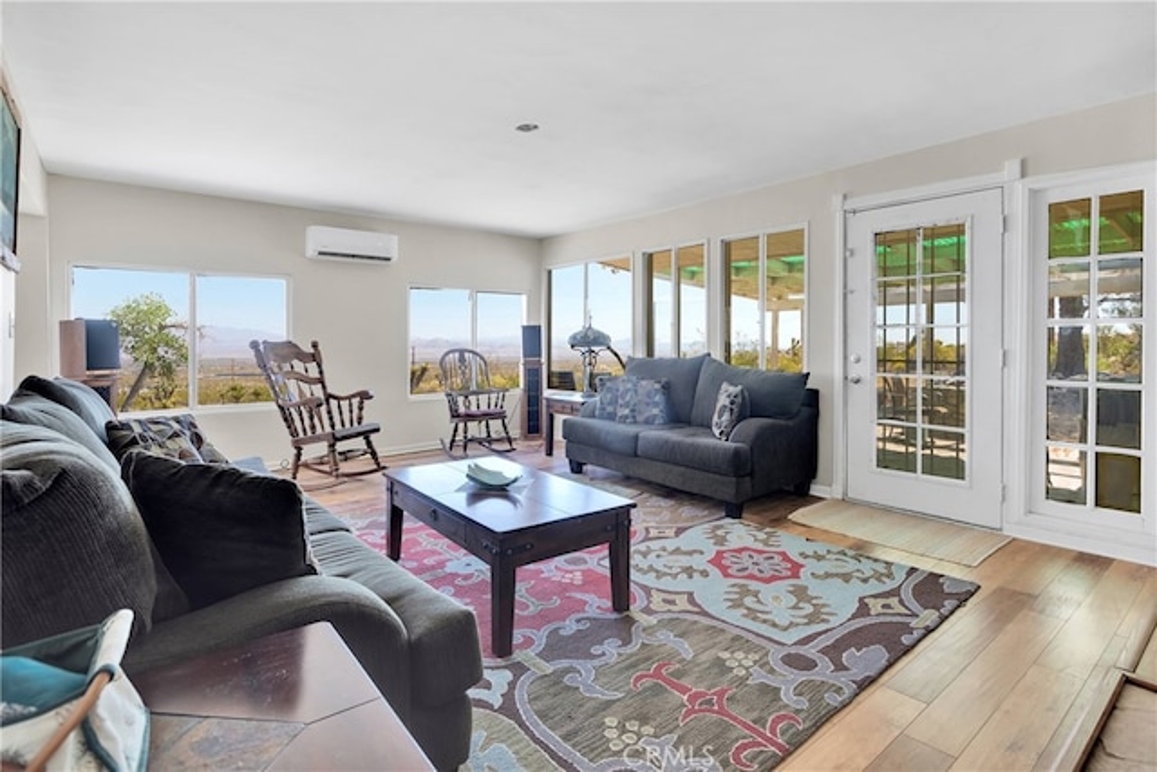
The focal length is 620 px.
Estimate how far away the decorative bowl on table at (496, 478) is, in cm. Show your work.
Edges: (466, 467), (518, 481)
True size ~ 25.2 cm
Size in the image = sqrt((518 - 466)**2 + (481 - 467)**2) = 54 px
Distance from the camera = focal length * true size / size in the image = 620 * 25.2 / 54 = 289.3 cm
